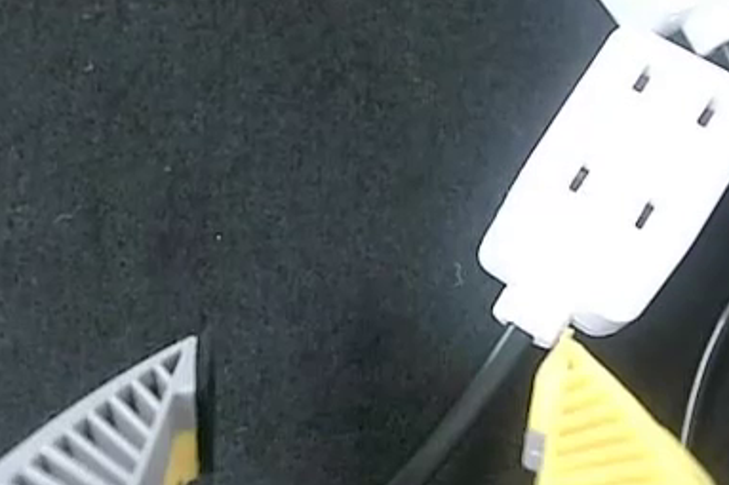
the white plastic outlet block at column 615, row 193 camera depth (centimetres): 15
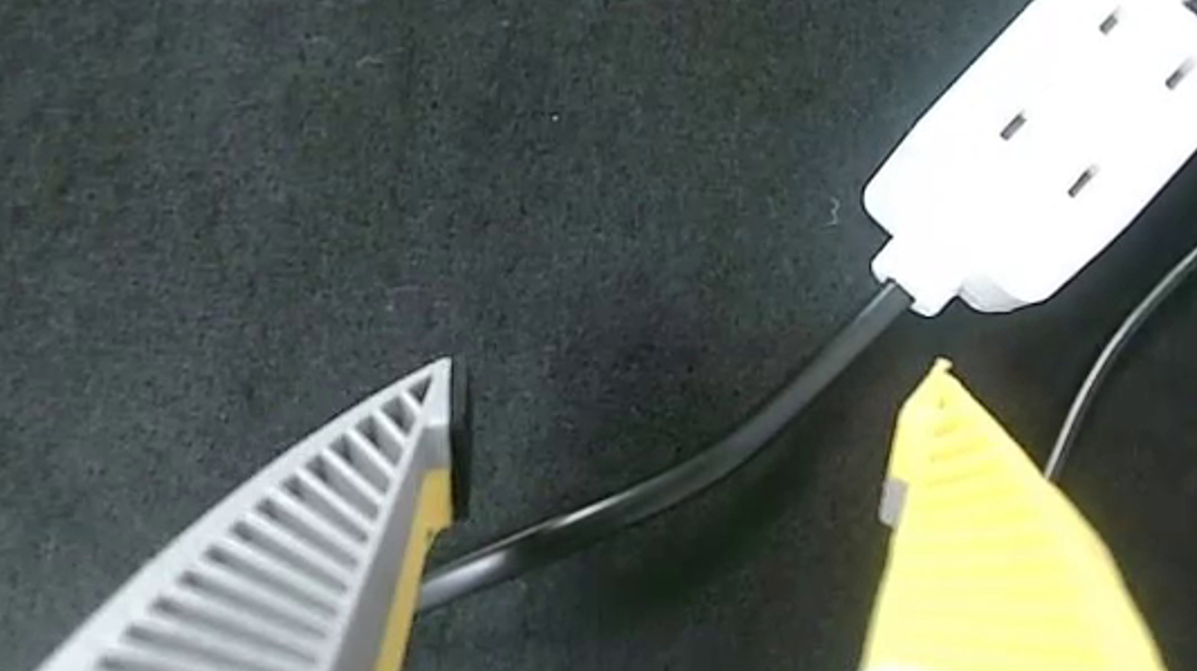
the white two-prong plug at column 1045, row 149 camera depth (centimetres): 15
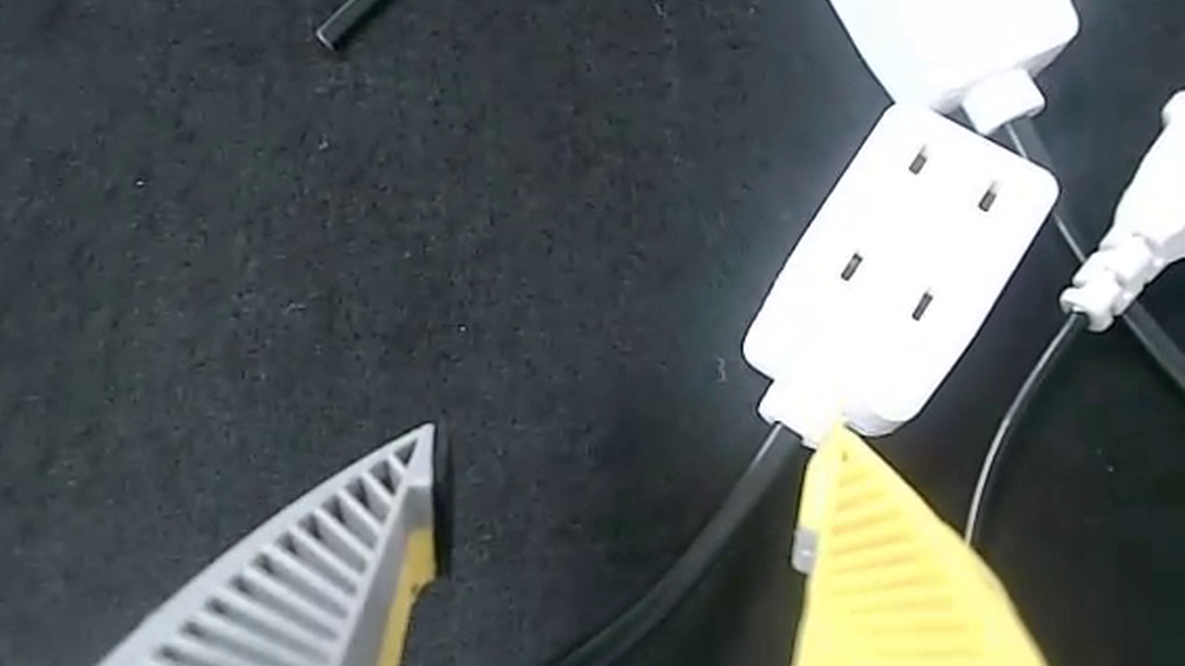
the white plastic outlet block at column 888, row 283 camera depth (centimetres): 15
